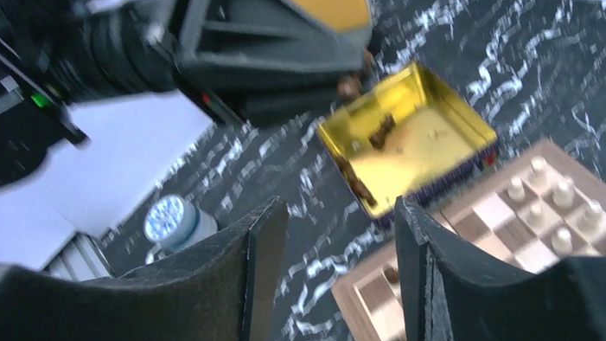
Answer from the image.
jaw tips to the gold tray at <439, 135> forward along the approach axis	25.1 cm
jaw tips to the board at <557, 220> forward along the approach axis	10.1 cm
required lateral move for the gold tray at <439, 135>	Right
the board at <557, 220> L/R of the gripper	Right
